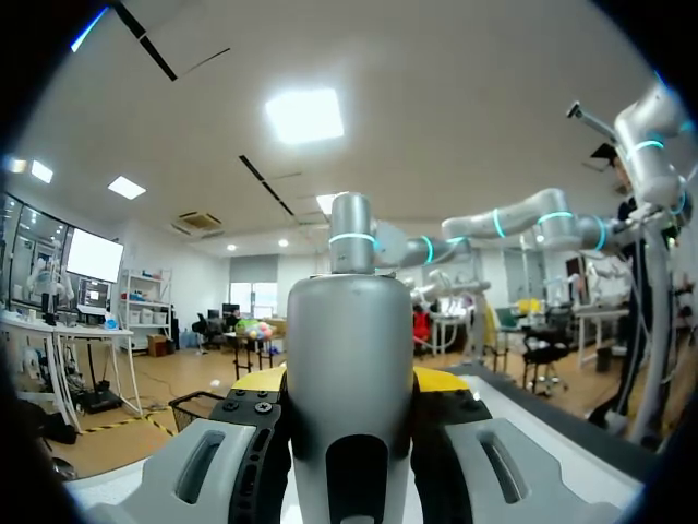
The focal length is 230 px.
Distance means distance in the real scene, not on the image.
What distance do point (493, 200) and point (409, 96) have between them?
2458 mm

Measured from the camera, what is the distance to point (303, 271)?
17.637ft

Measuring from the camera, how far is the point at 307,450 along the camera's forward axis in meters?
0.066

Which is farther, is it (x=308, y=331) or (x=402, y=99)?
(x=402, y=99)

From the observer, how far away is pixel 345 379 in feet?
0.227

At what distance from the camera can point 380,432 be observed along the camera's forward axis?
0.215ft

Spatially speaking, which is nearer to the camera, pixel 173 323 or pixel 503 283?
pixel 173 323

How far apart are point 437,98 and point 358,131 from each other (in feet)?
2.762

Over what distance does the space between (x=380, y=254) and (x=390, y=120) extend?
6.159 feet

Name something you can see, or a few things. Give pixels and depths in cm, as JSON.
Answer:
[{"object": "probe", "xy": [349, 361], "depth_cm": 7.1}]

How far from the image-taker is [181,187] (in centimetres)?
239.7

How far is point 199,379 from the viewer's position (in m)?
2.313

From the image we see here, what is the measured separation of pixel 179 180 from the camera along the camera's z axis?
2234mm

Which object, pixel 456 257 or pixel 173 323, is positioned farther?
pixel 173 323

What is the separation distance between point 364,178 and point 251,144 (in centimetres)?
147.4

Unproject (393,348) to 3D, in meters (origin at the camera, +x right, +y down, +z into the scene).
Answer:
(0.013, 0.027, 0.076)

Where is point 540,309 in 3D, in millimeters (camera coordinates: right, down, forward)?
(3834, 813, 3585)

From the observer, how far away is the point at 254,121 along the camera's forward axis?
1.665 m
